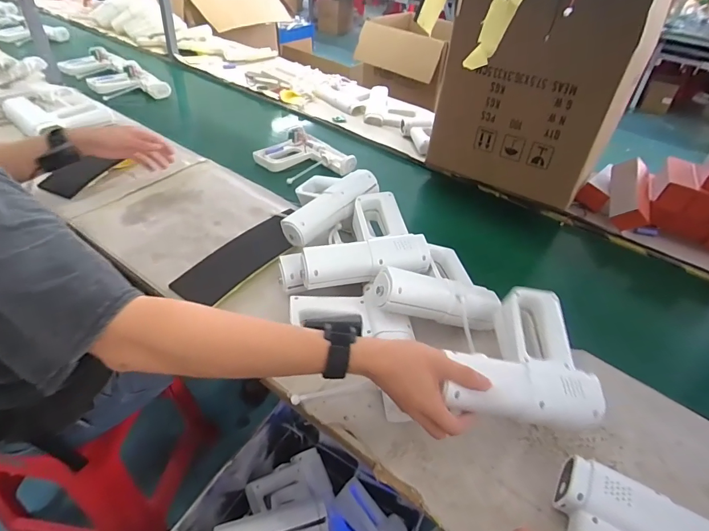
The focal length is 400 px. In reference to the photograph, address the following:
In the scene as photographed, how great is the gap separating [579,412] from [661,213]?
77.4 cm

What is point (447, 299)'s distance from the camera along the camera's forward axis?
0.595m

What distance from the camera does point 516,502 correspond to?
492mm

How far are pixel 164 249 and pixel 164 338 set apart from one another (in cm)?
41.7

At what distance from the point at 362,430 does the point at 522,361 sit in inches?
8.98

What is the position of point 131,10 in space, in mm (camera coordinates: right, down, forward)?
(-918, -1057, 1641)

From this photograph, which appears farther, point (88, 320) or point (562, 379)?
point (562, 379)

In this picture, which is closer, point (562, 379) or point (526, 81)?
point (562, 379)

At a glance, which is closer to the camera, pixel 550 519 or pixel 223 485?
pixel 550 519

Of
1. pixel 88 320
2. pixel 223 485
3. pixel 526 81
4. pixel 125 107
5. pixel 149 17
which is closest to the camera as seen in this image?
pixel 88 320

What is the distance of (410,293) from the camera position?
1.865 ft

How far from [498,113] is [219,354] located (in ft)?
2.435

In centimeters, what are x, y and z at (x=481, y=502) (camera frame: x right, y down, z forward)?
(15.3, 28.2, 49.0)

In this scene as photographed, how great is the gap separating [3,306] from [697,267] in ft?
4.099

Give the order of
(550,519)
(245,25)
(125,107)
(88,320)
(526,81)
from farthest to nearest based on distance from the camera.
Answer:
(245,25) → (125,107) → (526,81) → (550,519) → (88,320)

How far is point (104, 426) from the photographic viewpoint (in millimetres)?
724

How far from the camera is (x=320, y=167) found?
3.342ft

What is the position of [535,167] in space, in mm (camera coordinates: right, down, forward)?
(387, -212, 838)

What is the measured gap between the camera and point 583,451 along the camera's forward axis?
0.549 m

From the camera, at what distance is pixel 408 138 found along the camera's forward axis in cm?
115.3

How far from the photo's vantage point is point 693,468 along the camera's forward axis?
536 mm

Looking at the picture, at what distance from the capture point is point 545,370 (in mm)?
491

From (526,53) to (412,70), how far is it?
1034 millimetres
